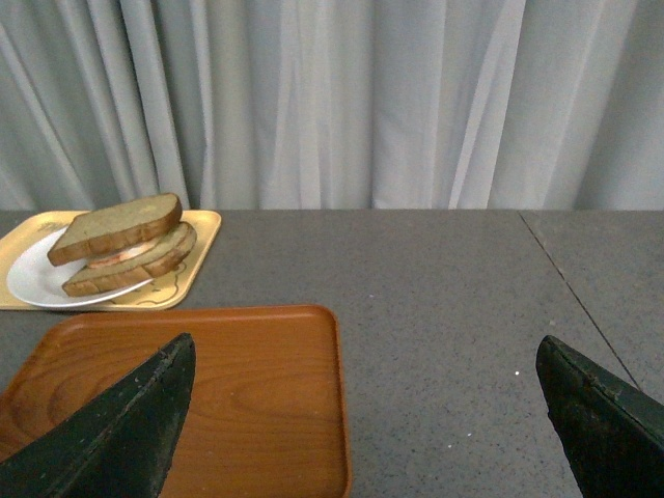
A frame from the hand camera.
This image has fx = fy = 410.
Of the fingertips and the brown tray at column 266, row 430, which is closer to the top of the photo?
the fingertips
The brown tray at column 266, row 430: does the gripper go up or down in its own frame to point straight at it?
down
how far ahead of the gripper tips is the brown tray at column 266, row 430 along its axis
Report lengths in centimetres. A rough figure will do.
15 centimetres
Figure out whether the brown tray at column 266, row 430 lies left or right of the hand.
left
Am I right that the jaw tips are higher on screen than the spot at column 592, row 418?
yes
